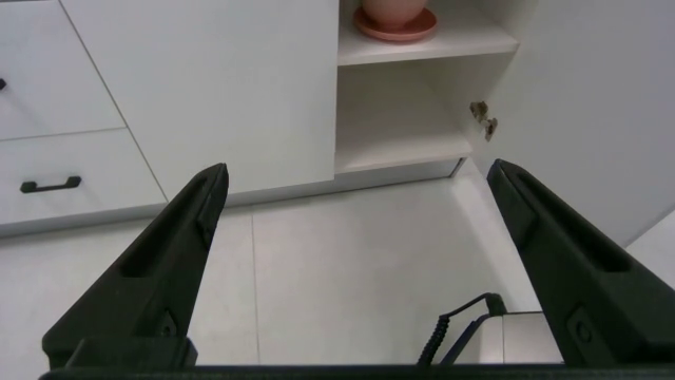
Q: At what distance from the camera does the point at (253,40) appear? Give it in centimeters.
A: 57.1 centimeters
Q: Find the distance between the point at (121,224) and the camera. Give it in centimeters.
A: 87.3 centimeters
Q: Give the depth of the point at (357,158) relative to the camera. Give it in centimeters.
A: 86.9 centimeters
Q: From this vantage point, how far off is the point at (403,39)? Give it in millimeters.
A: 673 millimeters
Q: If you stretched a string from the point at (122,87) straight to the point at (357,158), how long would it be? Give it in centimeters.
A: 50.8 centimeters
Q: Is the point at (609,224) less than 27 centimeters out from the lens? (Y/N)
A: N
